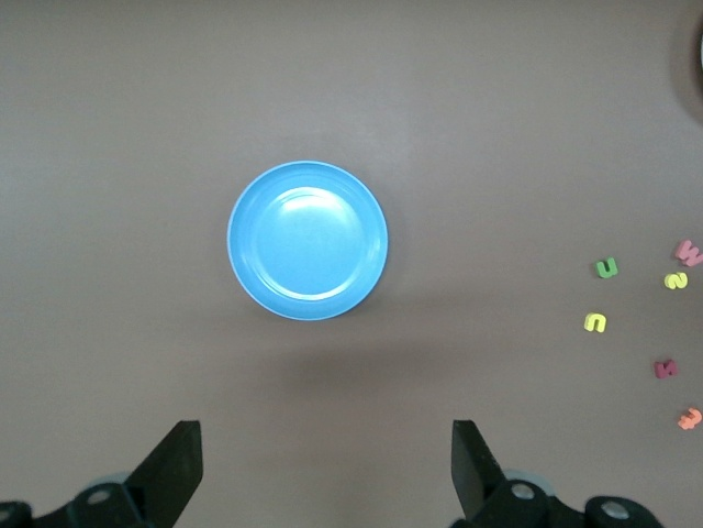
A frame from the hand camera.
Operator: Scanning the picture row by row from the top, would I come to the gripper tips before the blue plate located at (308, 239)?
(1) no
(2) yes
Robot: 1
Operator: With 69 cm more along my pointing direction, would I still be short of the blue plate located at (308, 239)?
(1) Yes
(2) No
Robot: 2
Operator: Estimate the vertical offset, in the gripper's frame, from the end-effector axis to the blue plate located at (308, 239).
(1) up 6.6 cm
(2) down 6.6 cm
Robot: 1
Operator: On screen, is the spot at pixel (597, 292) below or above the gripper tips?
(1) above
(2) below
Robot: 1
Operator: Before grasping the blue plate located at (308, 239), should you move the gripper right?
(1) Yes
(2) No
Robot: 2
